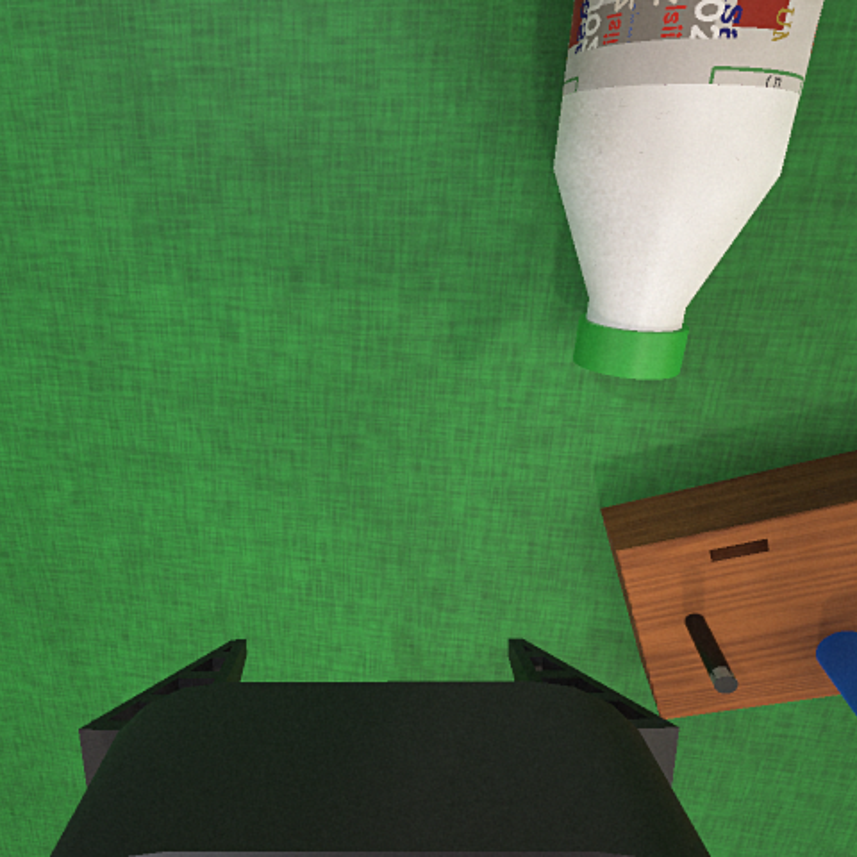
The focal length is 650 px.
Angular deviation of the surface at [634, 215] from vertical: 57°
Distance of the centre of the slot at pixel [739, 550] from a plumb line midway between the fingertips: 0.11 metres
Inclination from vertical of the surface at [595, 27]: 30°
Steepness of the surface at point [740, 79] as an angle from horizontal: 14°
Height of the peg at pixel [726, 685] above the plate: 0.03 metres
